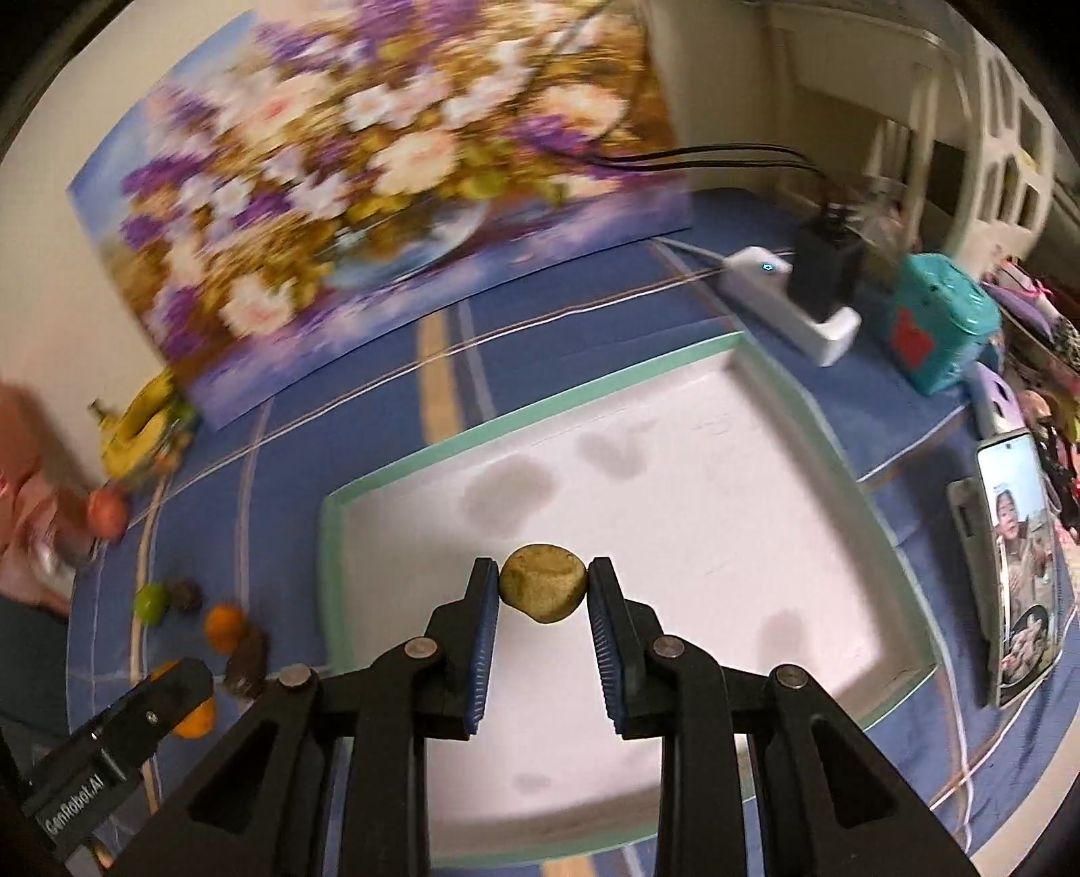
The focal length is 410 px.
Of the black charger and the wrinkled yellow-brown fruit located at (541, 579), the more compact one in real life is the wrinkled yellow-brown fruit.
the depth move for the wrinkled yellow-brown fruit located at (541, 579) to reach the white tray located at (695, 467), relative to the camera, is farther
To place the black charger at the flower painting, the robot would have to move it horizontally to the left in the image.
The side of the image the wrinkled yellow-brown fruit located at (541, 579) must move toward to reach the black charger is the right.
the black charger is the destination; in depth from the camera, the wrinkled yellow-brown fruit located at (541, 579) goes farther
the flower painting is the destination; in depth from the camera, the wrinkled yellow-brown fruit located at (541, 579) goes farther
